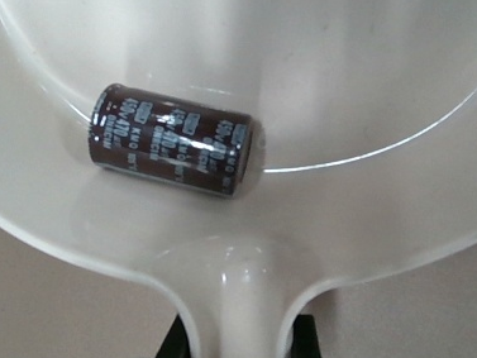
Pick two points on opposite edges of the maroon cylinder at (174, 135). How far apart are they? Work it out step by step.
Physical size ≈ 2.9 cm
Endpoints: (164, 181), (183, 102)
Size in pixels = √((183 - 164)² + (181 - 102)²) = 81 px
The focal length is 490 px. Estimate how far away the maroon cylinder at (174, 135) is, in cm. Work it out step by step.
Distance from the camera = focal length × physical size / size in pixels = 490 × 2.9 / 81 = 17.5 cm
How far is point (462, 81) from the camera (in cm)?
17.3
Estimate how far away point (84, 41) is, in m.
0.183
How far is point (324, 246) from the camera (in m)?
0.161
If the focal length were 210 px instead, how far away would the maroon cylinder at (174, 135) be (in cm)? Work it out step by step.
Distance from the camera = focal length × physical size / size in pixels = 210 × 2.9 / 81 = 7.5 cm
